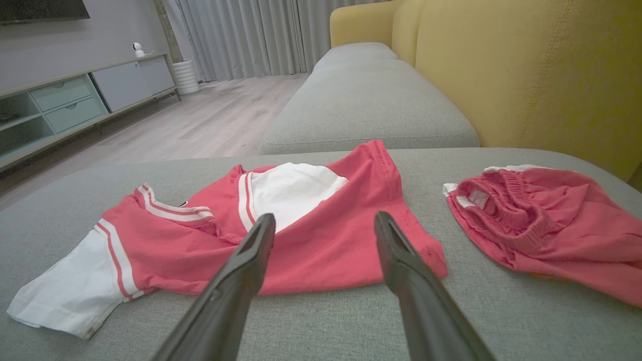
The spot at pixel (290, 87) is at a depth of 8.9 feet.
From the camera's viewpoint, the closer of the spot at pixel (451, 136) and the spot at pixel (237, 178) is the spot at pixel (237, 178).
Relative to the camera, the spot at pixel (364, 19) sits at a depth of 7.5 feet.
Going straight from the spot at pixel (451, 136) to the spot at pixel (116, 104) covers 8.5 feet.
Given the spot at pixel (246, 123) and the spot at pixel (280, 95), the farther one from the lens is the spot at pixel (280, 95).
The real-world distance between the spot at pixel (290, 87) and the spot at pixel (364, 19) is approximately 3.2 feet.
